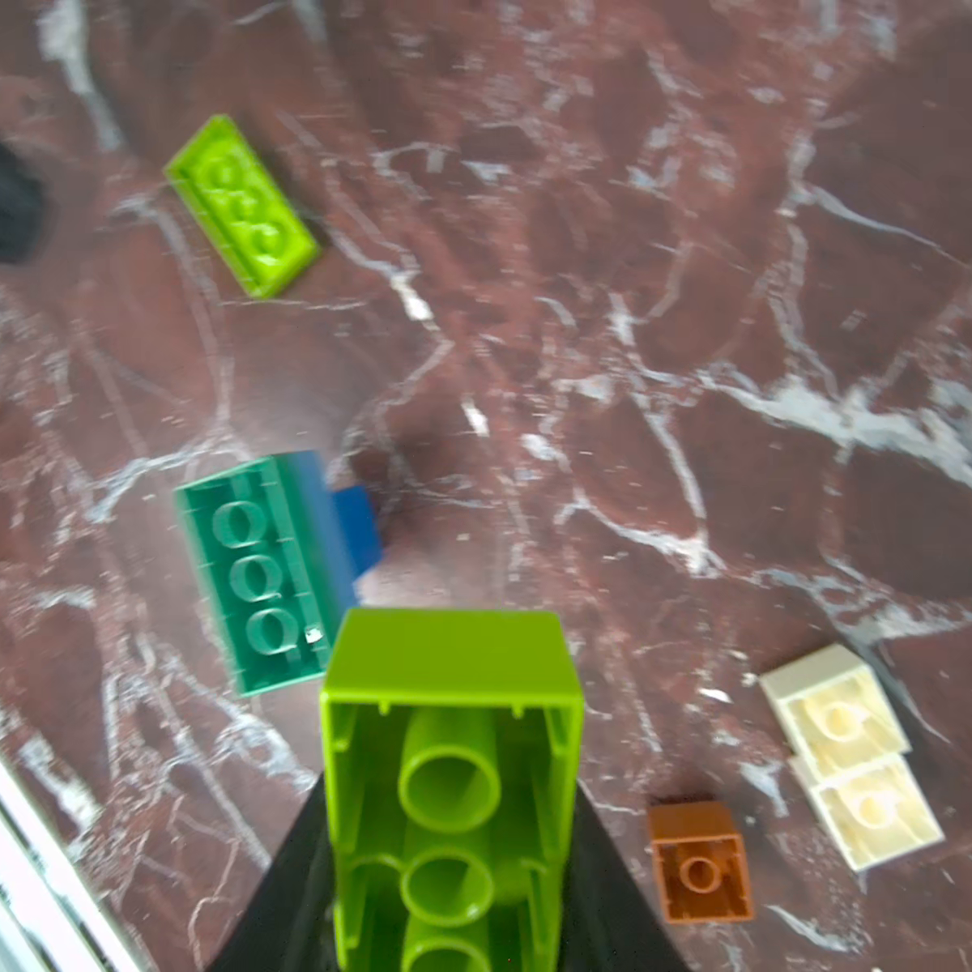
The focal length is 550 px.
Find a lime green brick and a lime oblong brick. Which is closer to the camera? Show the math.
Lime green brick: pixel (453, 703), depth ≈ 6.5 cm
Lime oblong brick: pixel (221, 180), depth ≈ 23.2 cm
Comparison: 6.5 < 23.2
Answer: lime green brick
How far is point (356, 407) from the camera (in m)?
0.239
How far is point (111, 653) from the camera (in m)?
0.269
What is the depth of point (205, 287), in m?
0.246
